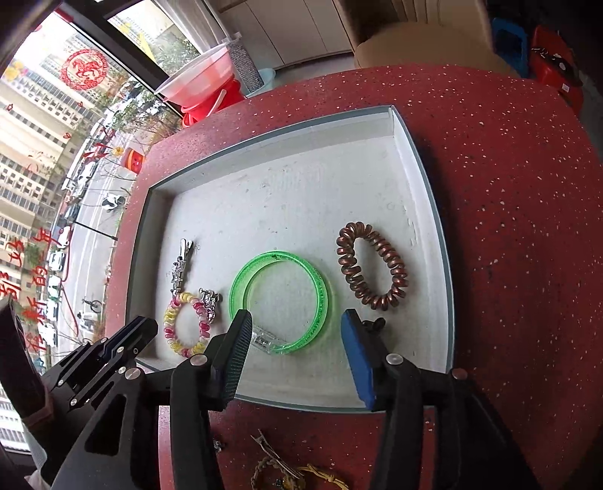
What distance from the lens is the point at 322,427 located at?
0.452 ft

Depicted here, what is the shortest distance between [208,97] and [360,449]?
1.106 m

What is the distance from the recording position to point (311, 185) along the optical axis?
0.632 ft

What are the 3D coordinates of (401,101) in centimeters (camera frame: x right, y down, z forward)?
(11.3, -16.6, 18.6)

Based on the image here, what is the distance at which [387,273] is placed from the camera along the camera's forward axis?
151 millimetres

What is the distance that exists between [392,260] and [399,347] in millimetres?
58

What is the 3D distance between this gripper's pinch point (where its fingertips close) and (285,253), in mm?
57

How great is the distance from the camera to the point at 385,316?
0.144 m

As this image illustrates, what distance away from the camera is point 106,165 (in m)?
2.111

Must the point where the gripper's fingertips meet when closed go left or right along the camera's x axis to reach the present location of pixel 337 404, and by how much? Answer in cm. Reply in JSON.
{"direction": "right", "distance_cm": 2.4}

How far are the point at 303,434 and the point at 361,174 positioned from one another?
0.700ft

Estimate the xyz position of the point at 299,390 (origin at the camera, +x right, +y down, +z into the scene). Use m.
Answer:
(0.003, 0.098, 0.151)

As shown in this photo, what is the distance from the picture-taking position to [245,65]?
956mm

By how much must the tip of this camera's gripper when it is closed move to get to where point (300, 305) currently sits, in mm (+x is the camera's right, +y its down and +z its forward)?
(3, -2, 38)

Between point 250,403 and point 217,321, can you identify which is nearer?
point 250,403

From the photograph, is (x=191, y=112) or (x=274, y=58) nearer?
(x=191, y=112)

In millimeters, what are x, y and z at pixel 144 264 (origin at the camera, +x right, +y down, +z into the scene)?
(-182, 8, 236)

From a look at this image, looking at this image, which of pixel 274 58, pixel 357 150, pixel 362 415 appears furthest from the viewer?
pixel 274 58

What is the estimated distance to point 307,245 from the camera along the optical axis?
0.179 metres

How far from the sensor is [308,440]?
0.138 m

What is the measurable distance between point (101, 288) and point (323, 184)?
2.913 metres

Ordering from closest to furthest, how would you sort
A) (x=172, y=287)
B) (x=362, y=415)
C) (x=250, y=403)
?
(x=362, y=415) < (x=250, y=403) < (x=172, y=287)

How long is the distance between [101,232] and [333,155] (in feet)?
10.407

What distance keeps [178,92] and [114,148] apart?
356 mm

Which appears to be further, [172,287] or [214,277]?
[172,287]

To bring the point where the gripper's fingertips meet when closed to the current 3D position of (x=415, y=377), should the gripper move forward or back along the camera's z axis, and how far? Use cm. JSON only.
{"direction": "back", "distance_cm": 6.4}

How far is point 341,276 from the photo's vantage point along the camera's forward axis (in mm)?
162
